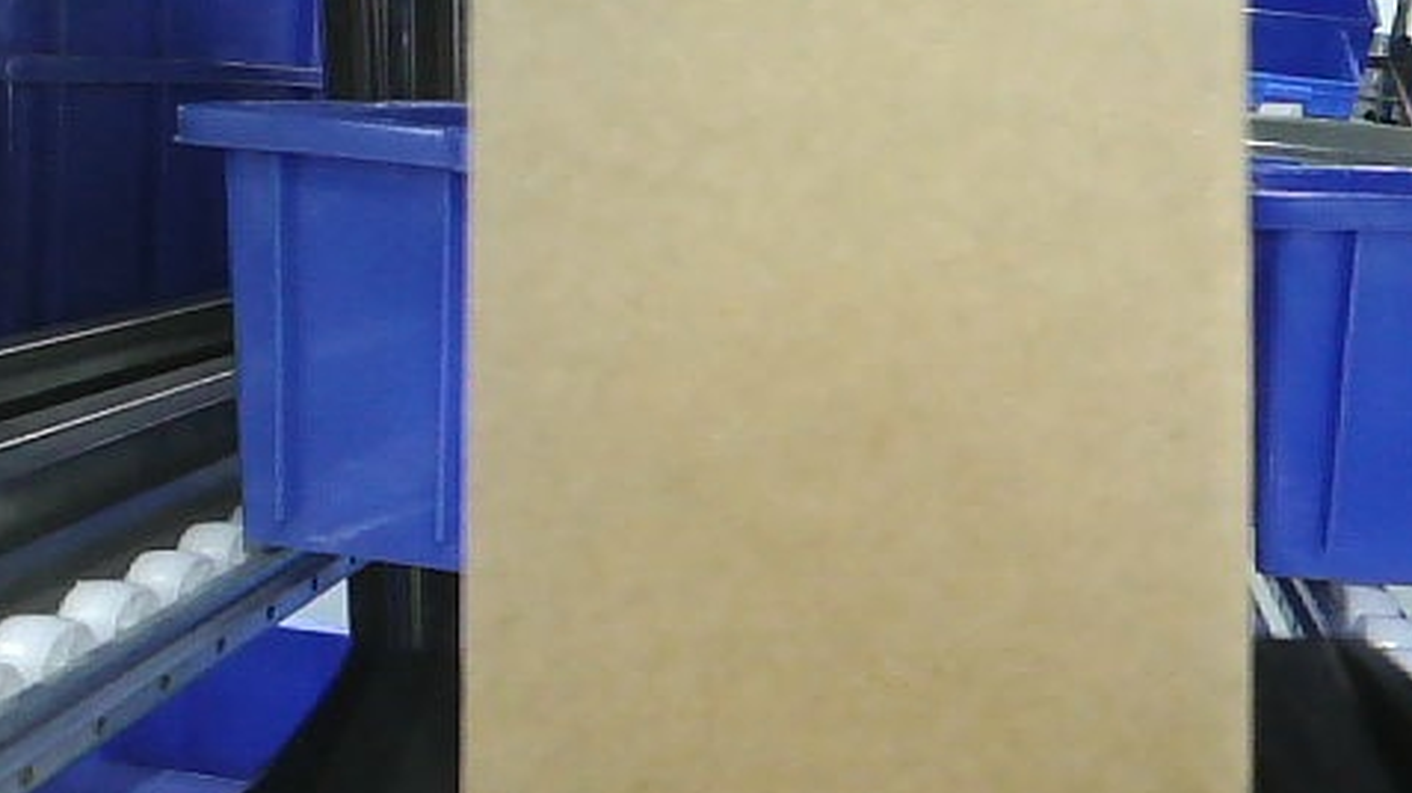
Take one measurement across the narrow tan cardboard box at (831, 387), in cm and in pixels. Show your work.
Actual span ≈ 4.5 cm
Edges: (472, 387), (1247, 387)
Span in pixels = 1247 − 472 = 775 px
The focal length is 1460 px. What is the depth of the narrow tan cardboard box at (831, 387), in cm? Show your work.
Depth = focal length × actual span ÷ span in pixels = 1460 × 4.5 ÷ 775 = 8.5 cm
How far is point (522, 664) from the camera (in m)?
0.086
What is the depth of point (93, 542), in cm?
59.3
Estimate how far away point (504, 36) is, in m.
0.086
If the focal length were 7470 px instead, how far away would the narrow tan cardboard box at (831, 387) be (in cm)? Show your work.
Depth = focal length × actual span ÷ span in pixels = 7470 × 4.5 ÷ 775 = 43.4 cm
